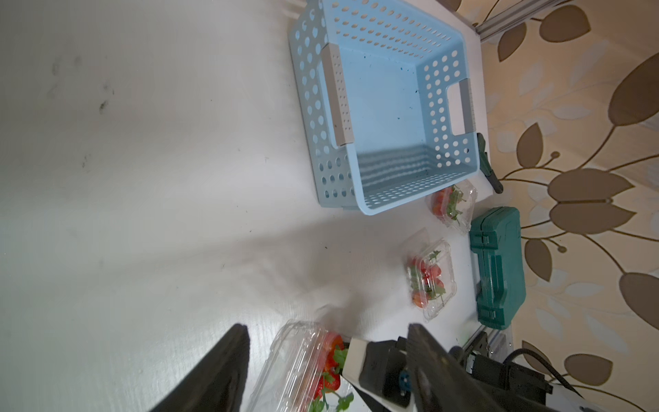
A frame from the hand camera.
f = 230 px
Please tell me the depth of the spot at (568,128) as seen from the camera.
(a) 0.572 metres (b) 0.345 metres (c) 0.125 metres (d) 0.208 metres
(a) 0.572 metres
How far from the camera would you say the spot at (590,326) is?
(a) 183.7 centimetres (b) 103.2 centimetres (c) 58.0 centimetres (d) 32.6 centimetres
(c) 58.0 centimetres
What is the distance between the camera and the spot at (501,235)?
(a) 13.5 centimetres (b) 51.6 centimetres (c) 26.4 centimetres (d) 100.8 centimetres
(b) 51.6 centimetres
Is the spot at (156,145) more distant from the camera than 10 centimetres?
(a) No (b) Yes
(b) Yes
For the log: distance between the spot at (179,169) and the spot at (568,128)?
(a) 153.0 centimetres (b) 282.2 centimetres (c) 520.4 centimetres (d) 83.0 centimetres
(d) 83.0 centimetres
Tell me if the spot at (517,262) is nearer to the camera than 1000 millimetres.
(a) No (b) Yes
(b) Yes
